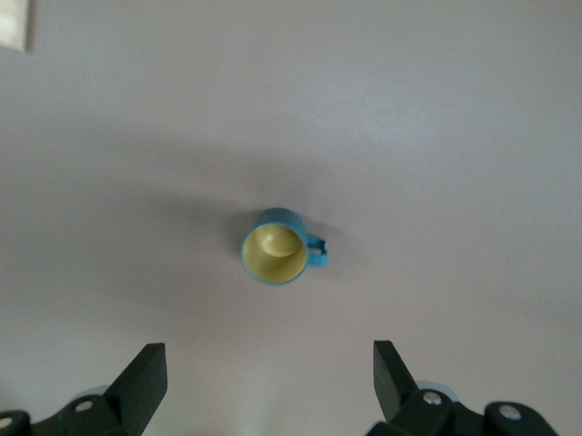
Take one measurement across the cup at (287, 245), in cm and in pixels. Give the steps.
Real span: about 9.5 cm
Edges: (255, 278), (305, 227)
Span in pixels = sqrt((305 - 255)^2 + (278 - 227)^2) = 71 px
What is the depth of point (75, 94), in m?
0.484
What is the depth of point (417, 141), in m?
0.476
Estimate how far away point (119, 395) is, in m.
0.113
